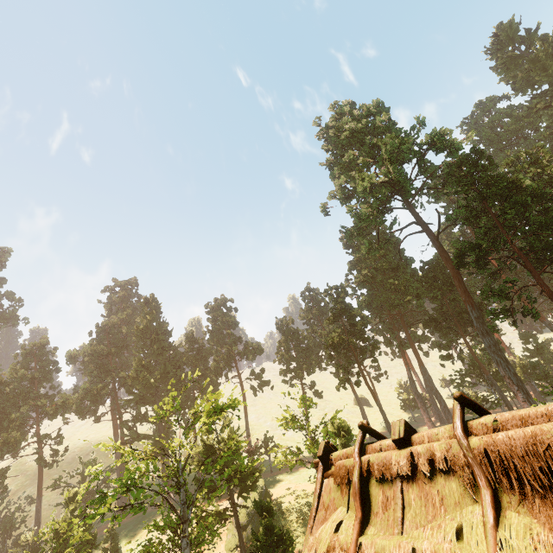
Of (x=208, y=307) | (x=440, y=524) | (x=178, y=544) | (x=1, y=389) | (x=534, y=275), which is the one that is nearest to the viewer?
(x=440, y=524)

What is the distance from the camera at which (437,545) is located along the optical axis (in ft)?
10.5

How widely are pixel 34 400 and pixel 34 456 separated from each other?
155 ft

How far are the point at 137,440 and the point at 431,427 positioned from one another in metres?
43.1

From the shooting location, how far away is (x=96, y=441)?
70.1m

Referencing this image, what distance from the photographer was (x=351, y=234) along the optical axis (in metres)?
42.8

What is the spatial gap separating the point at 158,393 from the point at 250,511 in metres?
23.9

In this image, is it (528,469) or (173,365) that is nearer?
(528,469)

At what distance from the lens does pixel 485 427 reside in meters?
3.67

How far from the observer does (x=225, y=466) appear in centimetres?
2772

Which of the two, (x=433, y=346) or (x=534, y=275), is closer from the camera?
(x=534, y=275)

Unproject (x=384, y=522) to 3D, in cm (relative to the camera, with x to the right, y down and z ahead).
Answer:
(159, 360, 405)

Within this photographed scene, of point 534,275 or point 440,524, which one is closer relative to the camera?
point 440,524

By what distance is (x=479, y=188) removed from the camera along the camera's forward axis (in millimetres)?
30359

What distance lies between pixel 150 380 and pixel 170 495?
26.7 metres

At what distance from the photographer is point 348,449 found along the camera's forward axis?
554 cm

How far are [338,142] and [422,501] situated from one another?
49.6 meters

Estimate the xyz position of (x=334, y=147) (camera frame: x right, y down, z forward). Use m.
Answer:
(9.95, -22.03, 47.16)

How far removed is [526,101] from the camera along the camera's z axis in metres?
59.9

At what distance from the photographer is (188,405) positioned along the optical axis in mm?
45031

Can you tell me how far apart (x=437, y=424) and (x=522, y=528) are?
5442 cm

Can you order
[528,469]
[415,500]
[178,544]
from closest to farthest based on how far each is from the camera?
[528,469], [415,500], [178,544]

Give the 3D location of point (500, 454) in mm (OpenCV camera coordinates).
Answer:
(2769, 2203, 3414)
